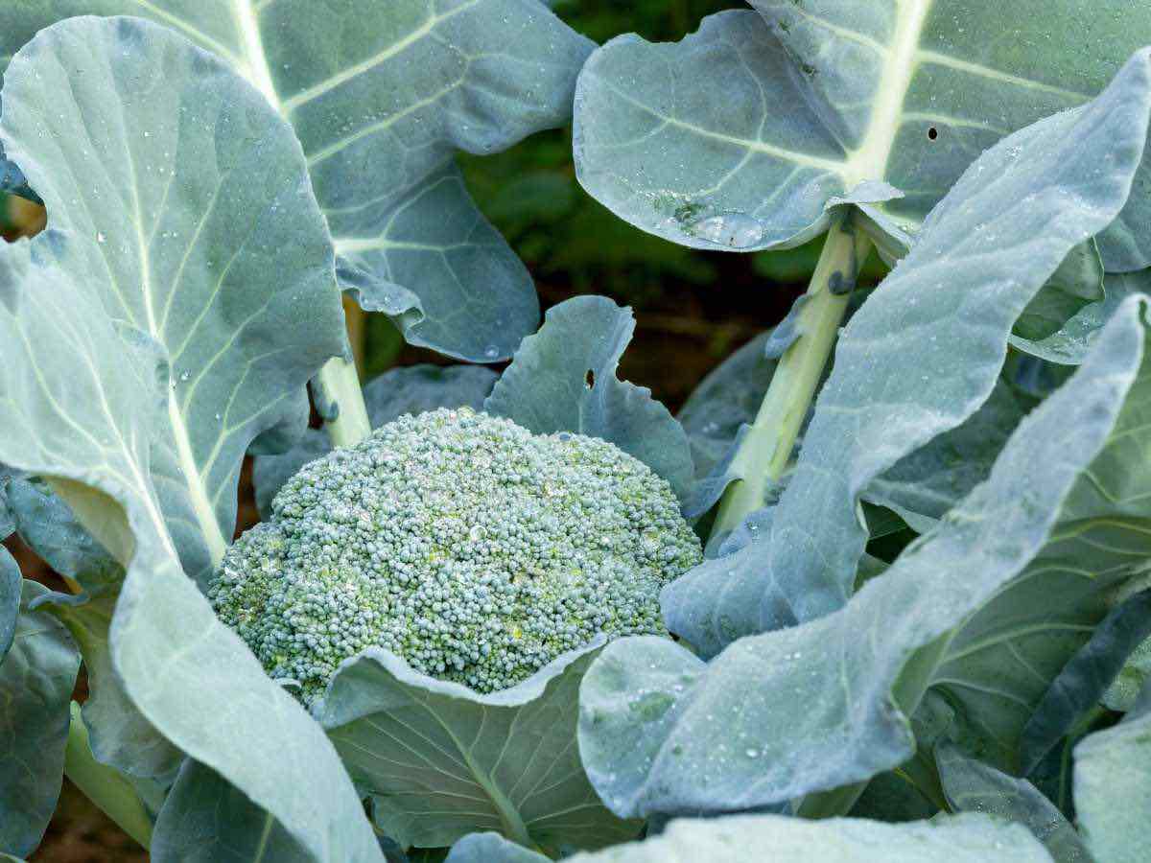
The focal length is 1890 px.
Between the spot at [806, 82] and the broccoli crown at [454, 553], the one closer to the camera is the broccoli crown at [454, 553].
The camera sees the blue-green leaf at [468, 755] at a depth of 0.541 m.
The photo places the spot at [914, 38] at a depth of 0.677 m.
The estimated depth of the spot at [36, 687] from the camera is 0.632 m.
